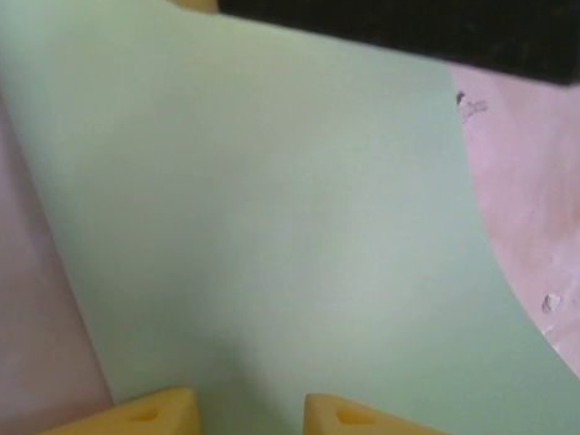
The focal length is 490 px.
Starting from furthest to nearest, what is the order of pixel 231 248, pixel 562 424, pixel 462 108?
pixel 562 424 → pixel 462 108 → pixel 231 248

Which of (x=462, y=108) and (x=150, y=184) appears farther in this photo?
(x=462, y=108)

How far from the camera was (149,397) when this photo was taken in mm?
83

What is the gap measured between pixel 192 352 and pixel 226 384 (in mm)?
10

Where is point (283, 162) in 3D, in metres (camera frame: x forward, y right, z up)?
(0.101, -0.002, 0.011)

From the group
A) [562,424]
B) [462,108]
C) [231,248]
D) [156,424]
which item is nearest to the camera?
[156,424]

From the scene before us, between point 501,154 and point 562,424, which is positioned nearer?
point 501,154

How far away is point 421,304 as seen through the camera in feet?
0.411

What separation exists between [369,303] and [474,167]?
0.047 metres

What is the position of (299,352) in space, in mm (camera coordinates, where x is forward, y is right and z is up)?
(106, 2, -29)

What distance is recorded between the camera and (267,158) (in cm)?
9.9

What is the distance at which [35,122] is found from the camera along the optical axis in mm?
73

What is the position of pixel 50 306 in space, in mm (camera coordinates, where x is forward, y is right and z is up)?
(77, -40, -15)

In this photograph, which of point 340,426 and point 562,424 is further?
point 562,424

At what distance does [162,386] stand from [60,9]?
67 millimetres

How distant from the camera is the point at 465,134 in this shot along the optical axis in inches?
5.09

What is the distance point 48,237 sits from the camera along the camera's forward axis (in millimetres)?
76

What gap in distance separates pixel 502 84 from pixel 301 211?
71mm

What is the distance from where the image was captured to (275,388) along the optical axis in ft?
0.336

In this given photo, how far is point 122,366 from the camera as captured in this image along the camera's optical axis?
84 mm

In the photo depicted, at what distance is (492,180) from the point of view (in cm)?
13.7

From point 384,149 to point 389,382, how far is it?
0.056 m

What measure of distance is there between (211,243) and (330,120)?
0.123 feet
